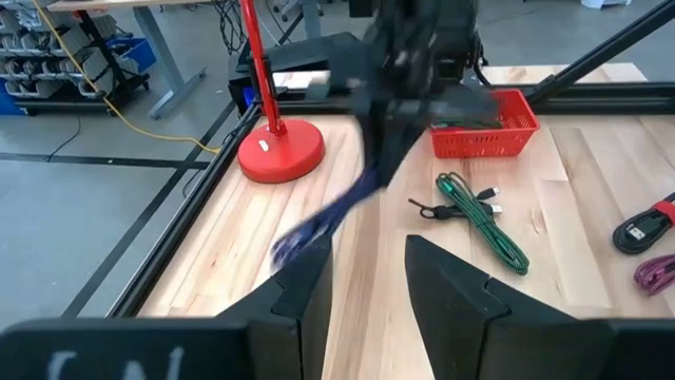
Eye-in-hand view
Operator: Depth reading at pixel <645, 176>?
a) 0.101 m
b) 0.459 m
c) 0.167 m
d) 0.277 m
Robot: b)
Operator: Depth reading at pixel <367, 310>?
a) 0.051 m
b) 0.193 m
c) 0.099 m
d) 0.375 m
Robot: d)
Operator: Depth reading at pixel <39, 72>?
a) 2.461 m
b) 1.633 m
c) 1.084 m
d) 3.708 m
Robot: a)
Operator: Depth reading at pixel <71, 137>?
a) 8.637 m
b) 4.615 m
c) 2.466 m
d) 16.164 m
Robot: c)
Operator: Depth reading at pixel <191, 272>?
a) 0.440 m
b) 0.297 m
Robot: a)
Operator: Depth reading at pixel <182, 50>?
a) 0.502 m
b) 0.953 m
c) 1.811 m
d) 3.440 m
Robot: d)
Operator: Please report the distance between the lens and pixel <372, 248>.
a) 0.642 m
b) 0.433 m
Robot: b)
